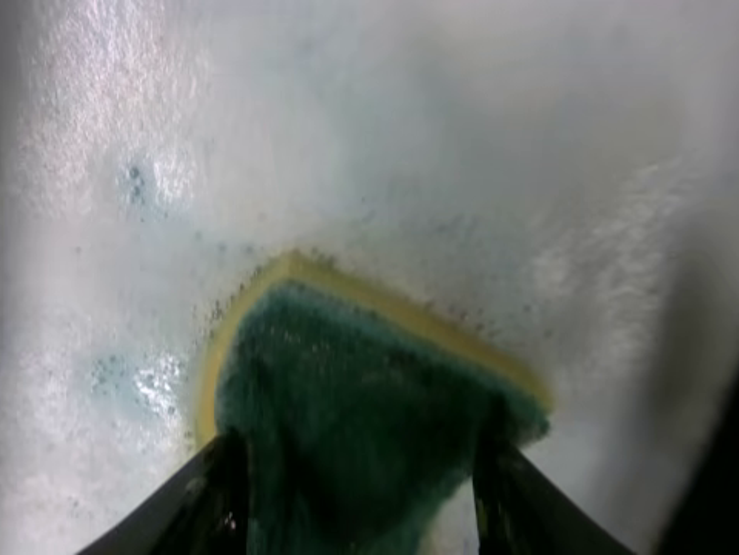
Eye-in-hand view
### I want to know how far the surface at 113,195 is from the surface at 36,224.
0.7 in

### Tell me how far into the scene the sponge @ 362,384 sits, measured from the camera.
3.8 in

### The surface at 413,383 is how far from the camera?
3.9 in

